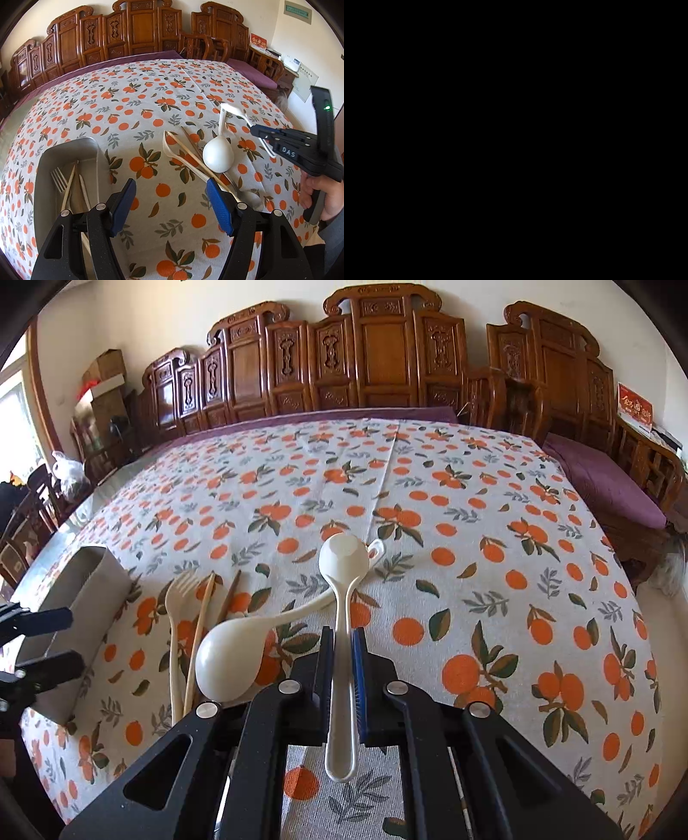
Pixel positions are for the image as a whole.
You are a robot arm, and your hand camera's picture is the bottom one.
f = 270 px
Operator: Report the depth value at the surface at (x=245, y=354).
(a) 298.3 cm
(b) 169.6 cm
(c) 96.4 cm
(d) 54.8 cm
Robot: c
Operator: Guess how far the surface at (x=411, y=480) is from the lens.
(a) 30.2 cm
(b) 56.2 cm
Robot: a
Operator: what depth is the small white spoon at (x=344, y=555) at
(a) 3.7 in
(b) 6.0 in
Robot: b
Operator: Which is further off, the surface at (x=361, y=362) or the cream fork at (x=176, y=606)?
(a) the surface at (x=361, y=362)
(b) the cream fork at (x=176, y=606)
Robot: a
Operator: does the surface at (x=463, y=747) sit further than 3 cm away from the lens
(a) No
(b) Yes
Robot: b
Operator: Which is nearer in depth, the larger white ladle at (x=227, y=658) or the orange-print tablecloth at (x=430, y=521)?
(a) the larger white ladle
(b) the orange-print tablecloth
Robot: a
